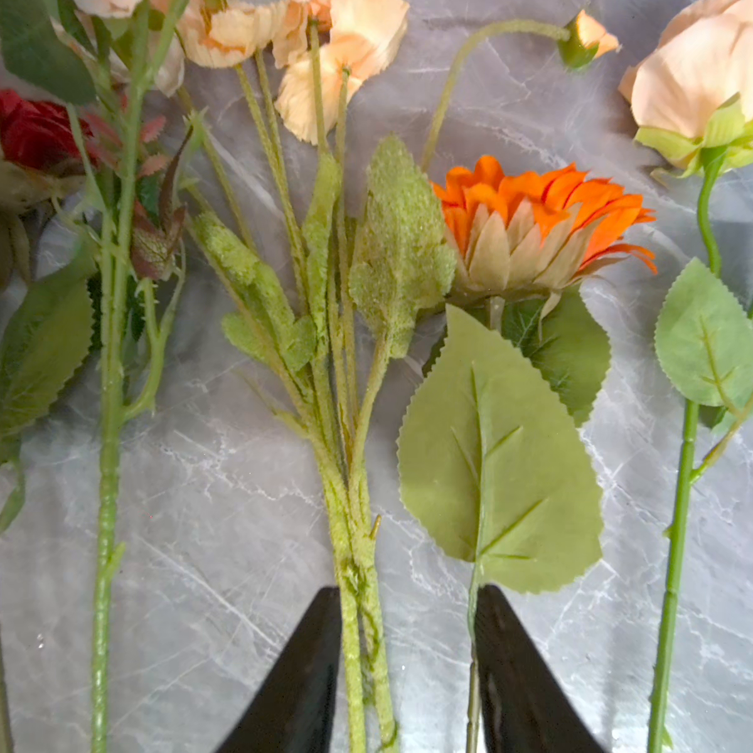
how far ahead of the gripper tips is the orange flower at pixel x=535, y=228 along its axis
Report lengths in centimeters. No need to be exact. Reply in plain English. The remaining forward travel before the fingers are even with the orange flower at pixel x=535, y=228 is 7 cm.
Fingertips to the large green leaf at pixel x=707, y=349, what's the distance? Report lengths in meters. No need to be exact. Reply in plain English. The distance separating the large green leaf at pixel x=707, y=349 from the fingertips is 0.15 m.
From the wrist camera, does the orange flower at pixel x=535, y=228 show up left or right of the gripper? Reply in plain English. To grasp the orange flower at pixel x=535, y=228, the jaws have to slide right.
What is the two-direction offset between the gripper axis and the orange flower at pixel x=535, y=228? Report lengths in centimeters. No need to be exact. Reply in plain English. In the gripper frame, pointing the fingers straight at the orange flower at pixel x=535, y=228 calls for a shift of 4 cm to the right and 7 cm up.
